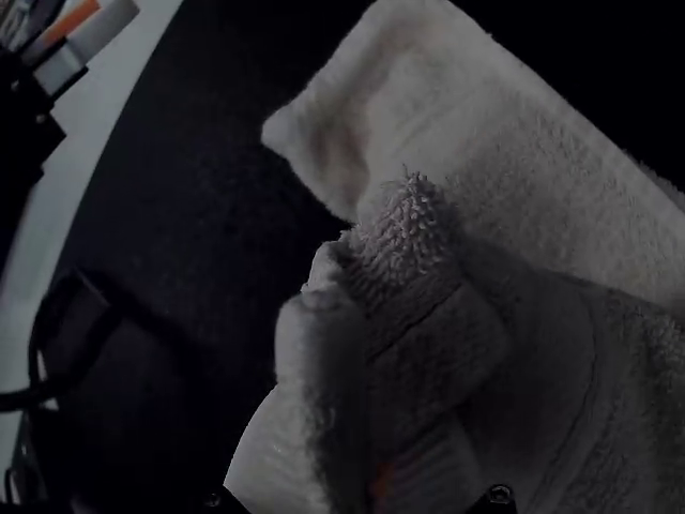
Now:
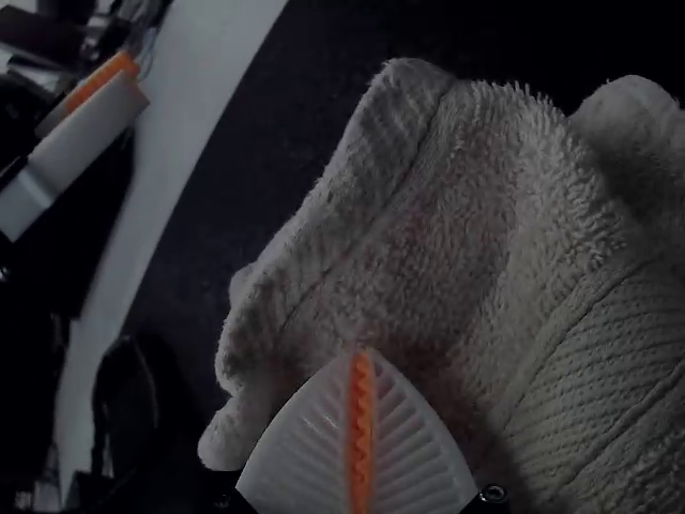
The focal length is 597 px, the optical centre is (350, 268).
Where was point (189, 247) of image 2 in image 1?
[114, 191]
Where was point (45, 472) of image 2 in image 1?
out of view
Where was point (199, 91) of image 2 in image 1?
[102, 83]
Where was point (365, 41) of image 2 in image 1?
[252, 17]
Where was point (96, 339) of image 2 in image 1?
[18, 311]
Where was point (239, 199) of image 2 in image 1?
[157, 142]
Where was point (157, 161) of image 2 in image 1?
[65, 147]
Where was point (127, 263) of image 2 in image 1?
[45, 235]
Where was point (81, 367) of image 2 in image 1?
[4, 344]
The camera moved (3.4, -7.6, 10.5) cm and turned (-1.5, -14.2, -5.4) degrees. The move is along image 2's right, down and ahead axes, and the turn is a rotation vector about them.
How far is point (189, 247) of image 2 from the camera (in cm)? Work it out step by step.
Match in image 1: (114, 191)
Lens distortion: too large to triangulate
Depth by eye: about 38.5 cm
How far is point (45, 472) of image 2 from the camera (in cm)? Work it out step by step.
Match in image 1: out of view, so can't triangulate
Depth by eye: about 78.3 cm
